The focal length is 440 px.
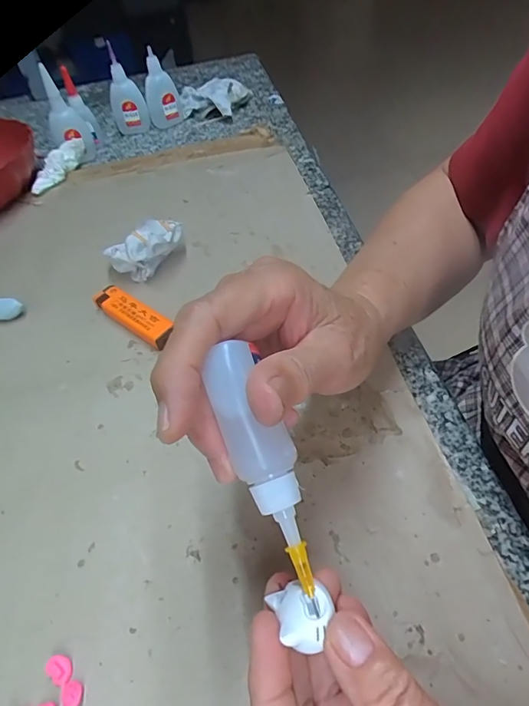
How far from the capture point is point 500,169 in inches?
11.02

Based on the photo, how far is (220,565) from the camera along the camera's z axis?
0.222 m

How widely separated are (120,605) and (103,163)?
0.520 metres

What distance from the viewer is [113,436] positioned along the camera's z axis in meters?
0.283

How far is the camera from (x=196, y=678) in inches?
7.60

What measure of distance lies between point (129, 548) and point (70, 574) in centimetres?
3.2

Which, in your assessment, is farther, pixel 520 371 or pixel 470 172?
pixel 470 172

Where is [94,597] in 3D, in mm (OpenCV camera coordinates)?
(-85, 123, 219)

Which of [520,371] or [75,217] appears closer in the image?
[520,371]

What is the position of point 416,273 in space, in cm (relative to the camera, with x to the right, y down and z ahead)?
(9.5, -5.0, 27.3)

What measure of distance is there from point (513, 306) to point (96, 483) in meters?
0.248

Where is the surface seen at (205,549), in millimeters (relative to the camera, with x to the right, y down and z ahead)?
(-31, 102, 228)

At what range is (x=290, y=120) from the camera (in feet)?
1.889

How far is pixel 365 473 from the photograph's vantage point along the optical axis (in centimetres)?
25.0

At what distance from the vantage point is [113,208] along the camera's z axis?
472 millimetres

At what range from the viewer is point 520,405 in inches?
7.96

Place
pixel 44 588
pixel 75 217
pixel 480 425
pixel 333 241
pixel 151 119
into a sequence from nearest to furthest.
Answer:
1. pixel 44 588
2. pixel 480 425
3. pixel 333 241
4. pixel 75 217
5. pixel 151 119

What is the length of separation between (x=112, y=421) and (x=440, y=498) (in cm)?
20.7

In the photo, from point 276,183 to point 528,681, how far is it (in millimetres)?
447

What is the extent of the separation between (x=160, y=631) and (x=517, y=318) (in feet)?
0.731

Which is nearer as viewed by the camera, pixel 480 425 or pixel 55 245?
pixel 480 425

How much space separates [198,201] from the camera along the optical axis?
45.2 cm

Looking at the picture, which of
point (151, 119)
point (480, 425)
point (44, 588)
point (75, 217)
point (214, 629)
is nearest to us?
point (214, 629)
